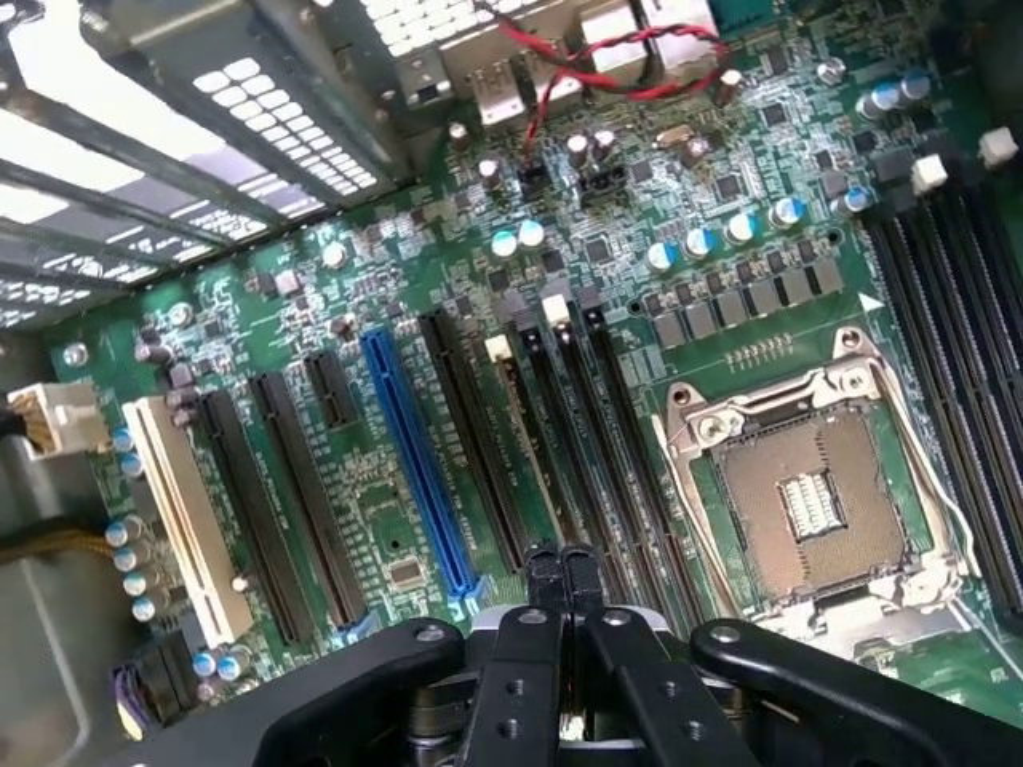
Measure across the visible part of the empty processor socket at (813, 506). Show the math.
Actual size ≈ 8.6 cm
Edges: (771, 383), (859, 640)
Size in the image = √((859 − 771)² + (640 − 383)²) = 272 px
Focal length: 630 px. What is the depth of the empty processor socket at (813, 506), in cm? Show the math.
Distance from the camera = focal length × actual size / size in the image = 630 × 8.6 / 272 = 19.9 cm
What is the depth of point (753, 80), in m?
0.20
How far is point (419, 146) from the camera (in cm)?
20.9
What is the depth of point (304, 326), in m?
0.21
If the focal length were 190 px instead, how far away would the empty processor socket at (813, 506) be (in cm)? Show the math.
Distance from the camera = focal length × actual size / size in the image = 190 × 8.6 / 272 = 6.0 cm
